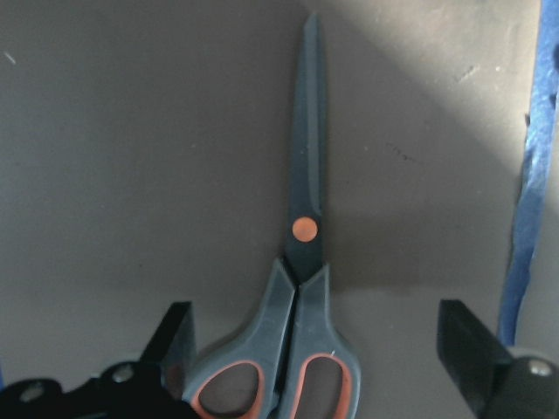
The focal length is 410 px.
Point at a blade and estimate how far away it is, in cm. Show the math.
Position in the image: (303, 255)
Endpoints: (303, 281), (308, 18)
Apparent size = sqrt((308 - 303)^2 + (281 - 18)^2) = 263 px
Physical size ≈ 10.1 cm
Depth = focal length * physical size / apparent size = 410 * 10.1 / 263 = 15.7 cm
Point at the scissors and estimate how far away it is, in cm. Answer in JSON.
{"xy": [290, 333], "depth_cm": 17.4}
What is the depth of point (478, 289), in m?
0.173
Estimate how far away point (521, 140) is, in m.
0.157
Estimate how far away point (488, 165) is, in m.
0.160
